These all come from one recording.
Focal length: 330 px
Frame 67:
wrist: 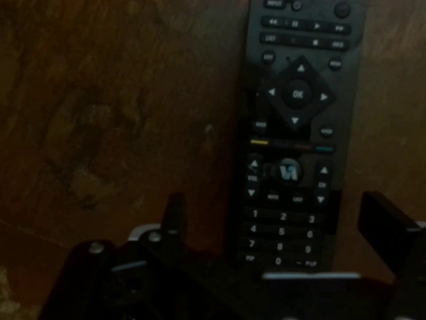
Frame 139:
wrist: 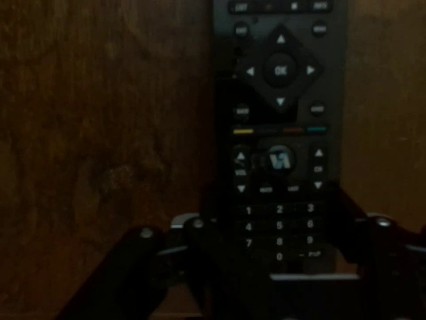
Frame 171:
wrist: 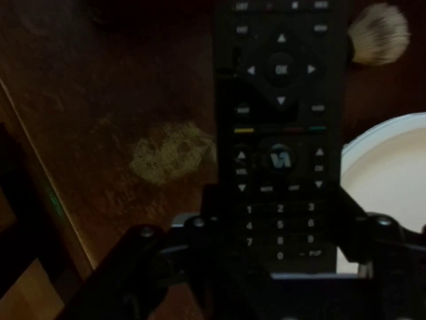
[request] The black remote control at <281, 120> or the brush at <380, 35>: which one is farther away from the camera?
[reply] I'd go with the brush.
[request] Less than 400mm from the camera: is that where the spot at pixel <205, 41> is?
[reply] yes
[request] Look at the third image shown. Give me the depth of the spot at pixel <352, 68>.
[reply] Its depth is about 342mm.
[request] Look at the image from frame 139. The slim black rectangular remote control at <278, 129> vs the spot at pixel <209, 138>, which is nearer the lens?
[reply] Pretty sure it's the slim black rectangular remote control at <278, 129>.
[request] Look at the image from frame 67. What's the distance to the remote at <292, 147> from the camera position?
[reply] 155mm.
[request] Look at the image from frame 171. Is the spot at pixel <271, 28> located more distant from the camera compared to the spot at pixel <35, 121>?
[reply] no
